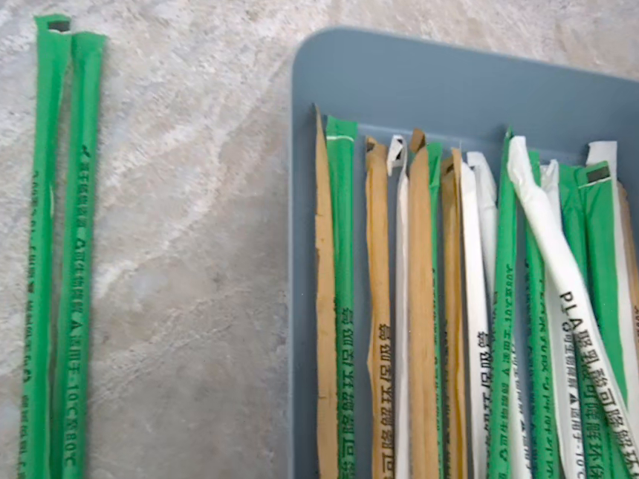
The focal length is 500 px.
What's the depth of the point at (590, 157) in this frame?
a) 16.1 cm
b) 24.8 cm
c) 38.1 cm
b) 24.8 cm
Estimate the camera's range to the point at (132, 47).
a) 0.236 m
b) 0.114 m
a) 0.236 m
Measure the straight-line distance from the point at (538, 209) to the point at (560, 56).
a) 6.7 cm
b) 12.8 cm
b) 12.8 cm
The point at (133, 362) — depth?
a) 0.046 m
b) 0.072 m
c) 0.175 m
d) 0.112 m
c) 0.175 m
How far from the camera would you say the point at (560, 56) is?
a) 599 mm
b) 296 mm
b) 296 mm
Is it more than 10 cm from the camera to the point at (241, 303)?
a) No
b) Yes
b) Yes
